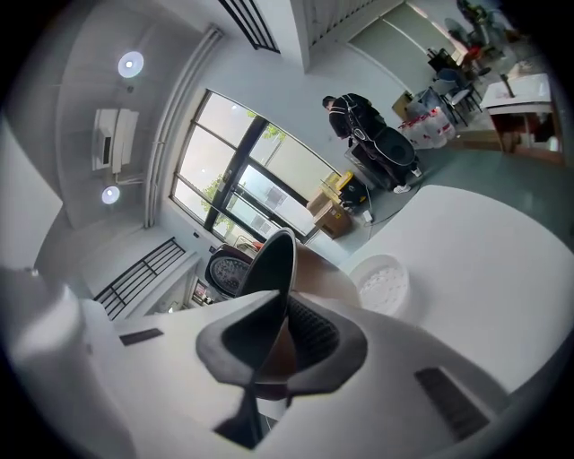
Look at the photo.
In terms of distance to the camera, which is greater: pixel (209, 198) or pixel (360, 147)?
pixel (209, 198)
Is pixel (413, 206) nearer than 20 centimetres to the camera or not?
no
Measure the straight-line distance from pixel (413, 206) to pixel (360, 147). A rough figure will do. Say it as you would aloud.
one hundred fifty-five centimetres
